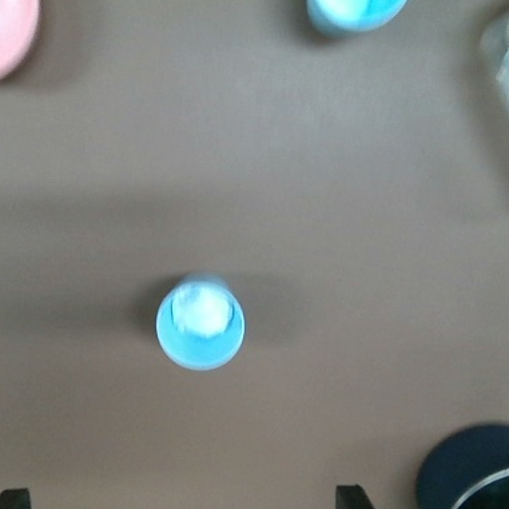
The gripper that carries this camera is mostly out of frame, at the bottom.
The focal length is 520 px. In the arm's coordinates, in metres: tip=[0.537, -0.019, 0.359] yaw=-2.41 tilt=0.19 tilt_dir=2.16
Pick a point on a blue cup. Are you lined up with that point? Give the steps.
Blue cup: at (342, 8)
Spot straight below the gripper: (215, 254)
Offset right in the picture ~ 0.112 m
Offset up in the picture ~ 0.214 m
Picture right, in the arm's axes = (cos(yaw), sin(yaw)) = (cos(-2.41), sin(-2.41)) = (-0.744, -0.668)
Picture up, in the arm's axes = (-sin(yaw), cos(yaw)) = (0.668, -0.744)
Move = offset right * picture right + offset up * picture up = 0.112 * (-0.744, -0.668) + 0.214 * (0.668, -0.744) = (0.060, -0.234) m
Goal = tip + move = (0.537, -0.019) + (0.060, -0.234) = (0.597, -0.253) m
Length of the move = sqrt(0.060**2 + (-0.234)**2) = 0.242 m
Lined up (within 0.02 m)? 0.242 >= 0.02, so no
